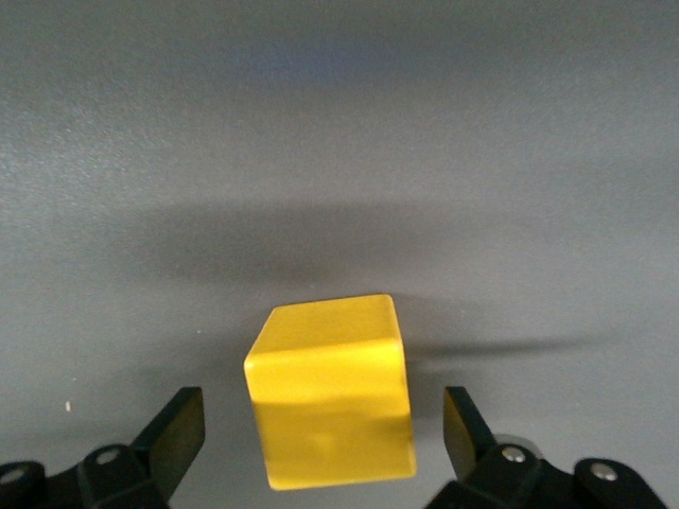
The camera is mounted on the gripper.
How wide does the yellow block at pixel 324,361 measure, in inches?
1.9 inches
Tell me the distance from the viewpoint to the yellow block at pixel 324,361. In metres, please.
0.127 metres
